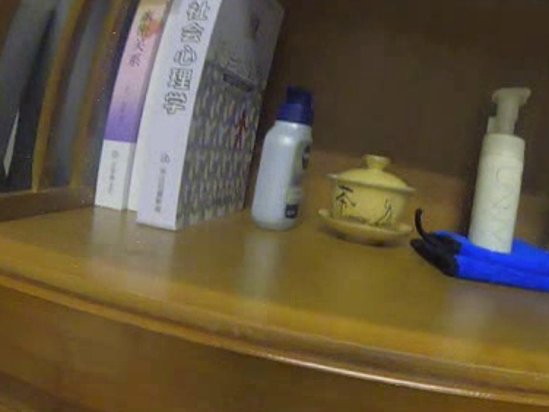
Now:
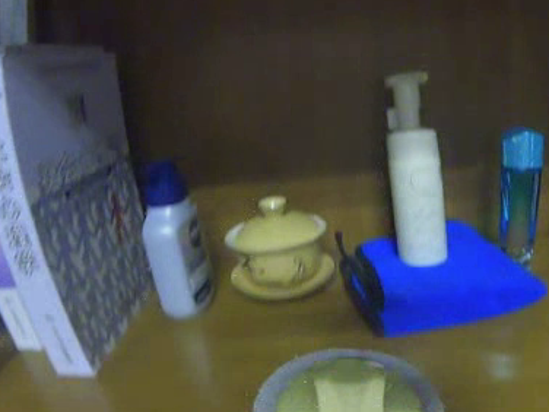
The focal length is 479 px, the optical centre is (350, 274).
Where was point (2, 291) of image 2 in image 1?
[114, 143]
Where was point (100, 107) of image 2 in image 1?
[264, 39]
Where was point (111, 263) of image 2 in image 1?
[223, 158]
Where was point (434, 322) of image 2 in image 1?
[497, 277]
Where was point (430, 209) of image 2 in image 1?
[506, 202]
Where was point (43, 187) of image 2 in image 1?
[216, 56]
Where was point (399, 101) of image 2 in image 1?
[500, 111]
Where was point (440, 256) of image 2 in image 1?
[505, 247]
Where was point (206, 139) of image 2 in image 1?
[330, 109]
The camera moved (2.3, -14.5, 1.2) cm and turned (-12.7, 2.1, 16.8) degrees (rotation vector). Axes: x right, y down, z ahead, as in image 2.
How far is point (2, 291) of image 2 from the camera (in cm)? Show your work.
In image 1: (114, 143)
Lens distortion: too large to triangulate
Estimated depth ~ 29.8 cm
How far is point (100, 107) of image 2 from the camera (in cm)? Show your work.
In image 1: (264, 39)
Lens distortion: too large to triangulate
Estimated depth ~ 32.4 cm
